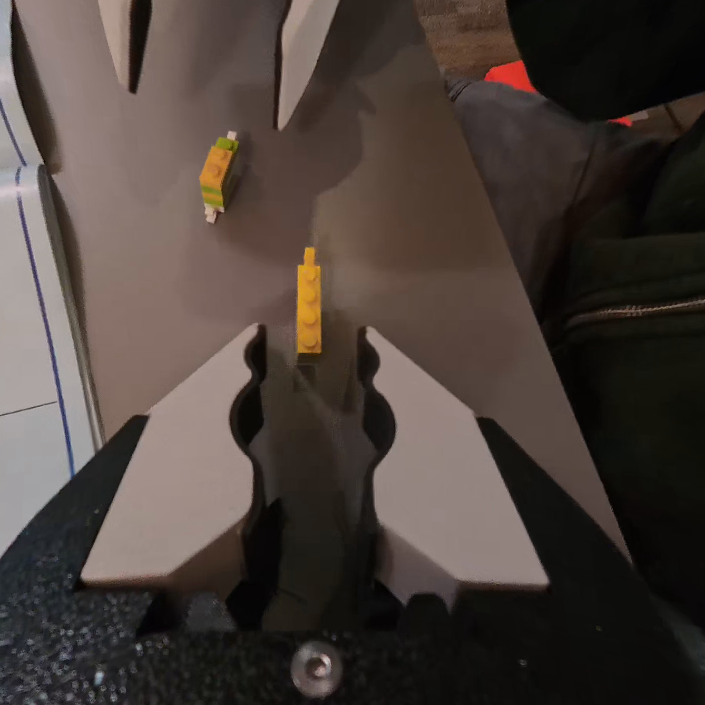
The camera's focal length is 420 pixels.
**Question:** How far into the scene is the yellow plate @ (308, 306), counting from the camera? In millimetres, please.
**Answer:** Somewhere near 146 mm.

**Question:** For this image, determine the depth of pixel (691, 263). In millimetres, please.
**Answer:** Roughly 191 mm.

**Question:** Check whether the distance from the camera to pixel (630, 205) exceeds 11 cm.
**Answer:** Yes.

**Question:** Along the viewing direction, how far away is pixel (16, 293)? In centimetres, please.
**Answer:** Pixel (16, 293) sits about 13.6 cm away.

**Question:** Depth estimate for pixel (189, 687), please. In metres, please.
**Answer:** About 0.044 m.

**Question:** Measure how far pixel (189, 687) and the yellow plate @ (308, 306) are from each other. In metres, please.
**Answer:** Just about 0.115 m.

